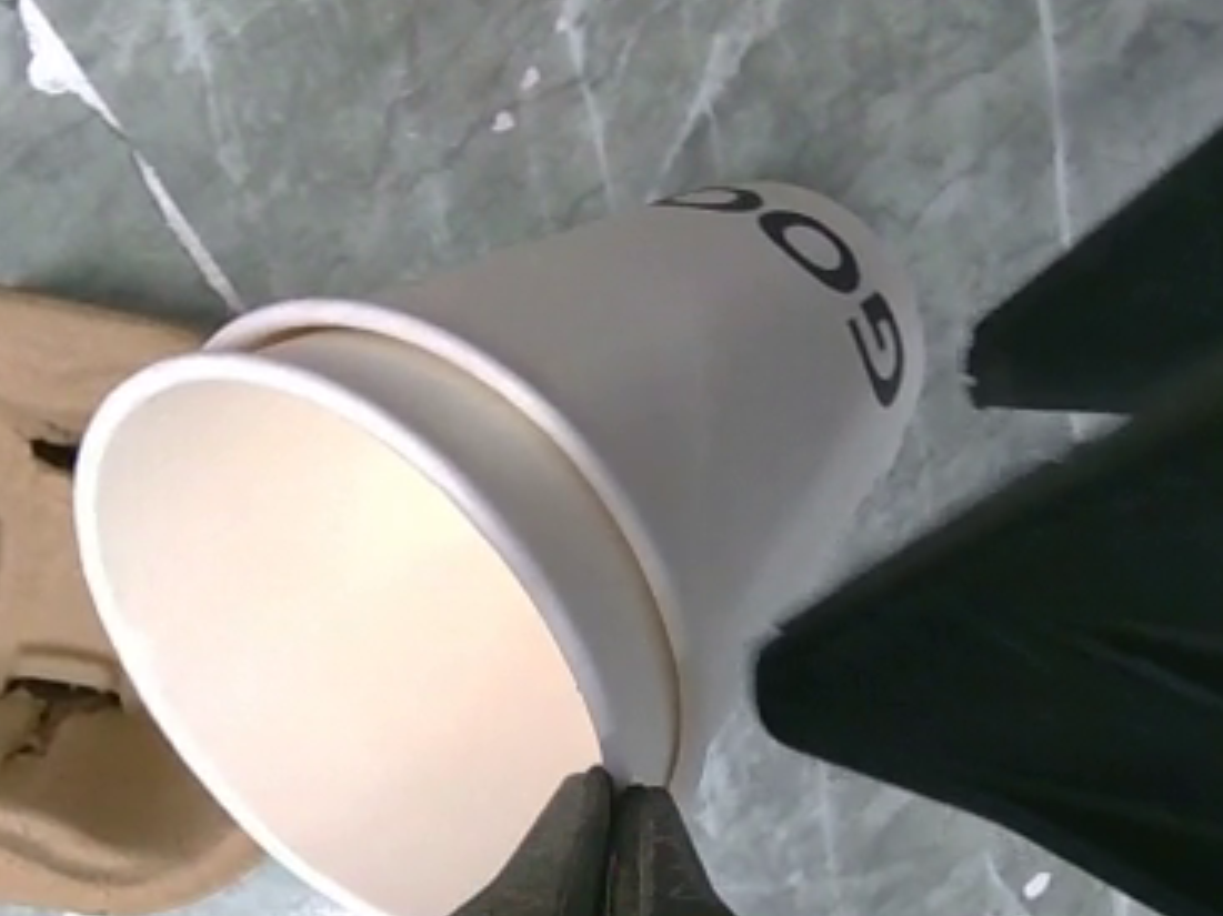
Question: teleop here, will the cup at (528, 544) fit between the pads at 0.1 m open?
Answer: Yes

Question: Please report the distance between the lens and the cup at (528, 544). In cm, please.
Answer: It's about 13.5 cm away.

